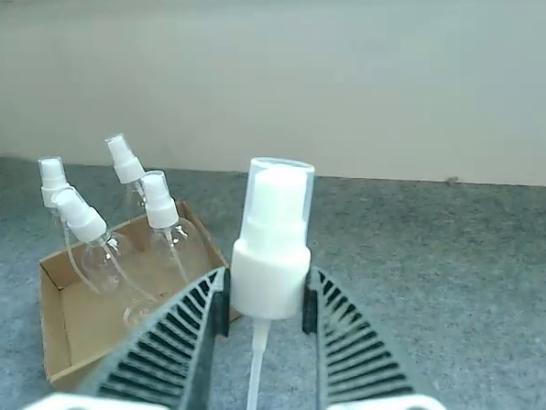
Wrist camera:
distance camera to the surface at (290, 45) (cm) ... 42
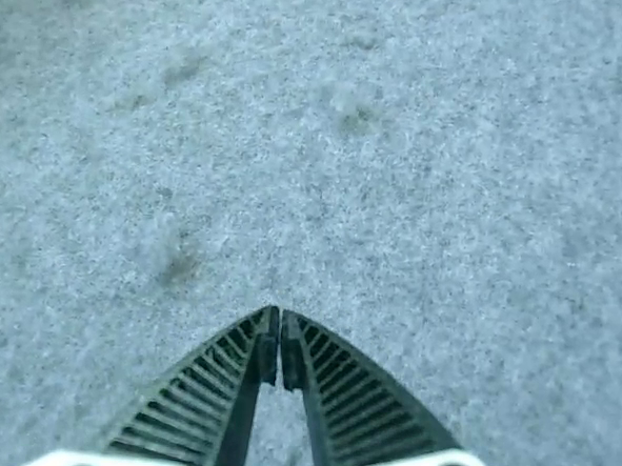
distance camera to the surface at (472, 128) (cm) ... 19
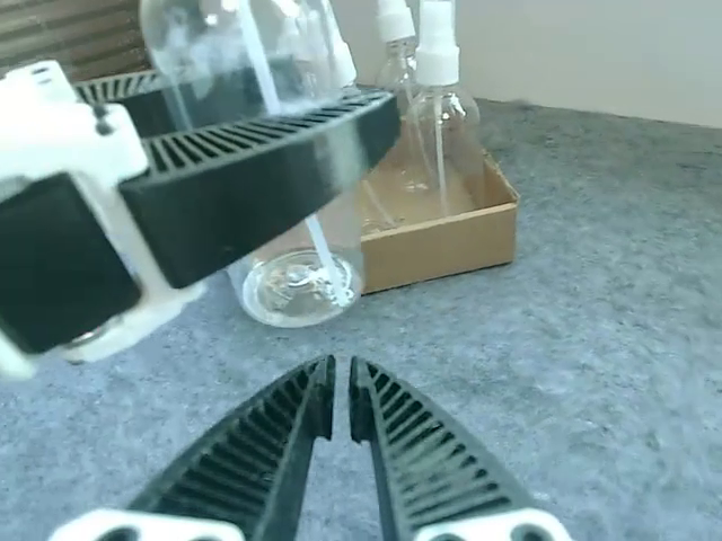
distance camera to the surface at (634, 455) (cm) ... 21
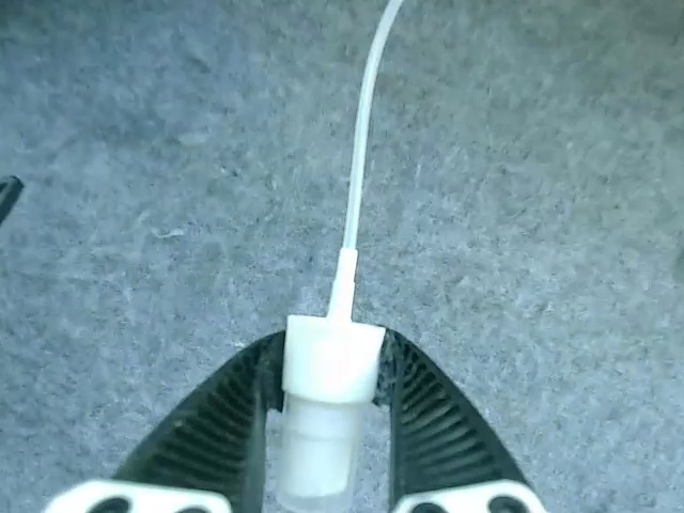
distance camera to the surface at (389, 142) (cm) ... 26
